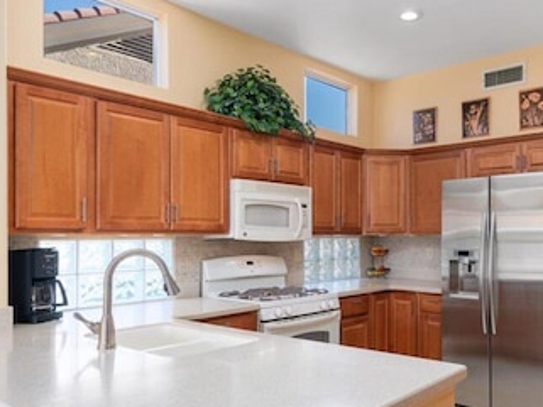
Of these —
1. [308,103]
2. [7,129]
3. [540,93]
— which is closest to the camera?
[7,129]

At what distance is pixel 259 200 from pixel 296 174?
1.59 ft

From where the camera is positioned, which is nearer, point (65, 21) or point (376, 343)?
point (65, 21)

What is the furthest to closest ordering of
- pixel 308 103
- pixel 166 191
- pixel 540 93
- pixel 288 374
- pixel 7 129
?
pixel 308 103
pixel 540 93
pixel 166 191
pixel 7 129
pixel 288 374

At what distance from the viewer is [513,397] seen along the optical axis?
10.7 ft

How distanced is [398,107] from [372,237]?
1358mm

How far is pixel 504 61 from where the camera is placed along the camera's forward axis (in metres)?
4.25

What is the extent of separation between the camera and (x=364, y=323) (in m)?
4.08

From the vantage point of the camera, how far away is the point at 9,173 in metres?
2.71

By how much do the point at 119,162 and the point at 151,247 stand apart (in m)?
0.77

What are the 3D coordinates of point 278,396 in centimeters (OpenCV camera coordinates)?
(2, 50, 129)

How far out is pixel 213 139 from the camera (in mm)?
3576

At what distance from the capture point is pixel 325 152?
14.2 ft

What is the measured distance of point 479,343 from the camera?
348 centimetres

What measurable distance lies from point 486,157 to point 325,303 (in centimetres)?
179

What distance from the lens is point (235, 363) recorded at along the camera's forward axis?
5.44ft

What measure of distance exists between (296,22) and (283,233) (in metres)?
1.59

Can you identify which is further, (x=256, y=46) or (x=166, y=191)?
(x=256, y=46)

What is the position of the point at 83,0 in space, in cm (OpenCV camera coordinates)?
(-112, -125, 349)

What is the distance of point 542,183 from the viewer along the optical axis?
318 centimetres

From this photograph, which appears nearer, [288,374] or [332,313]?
[288,374]

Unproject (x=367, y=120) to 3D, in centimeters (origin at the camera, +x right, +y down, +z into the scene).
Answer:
(102, -85, 521)

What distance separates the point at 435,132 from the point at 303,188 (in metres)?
1.59
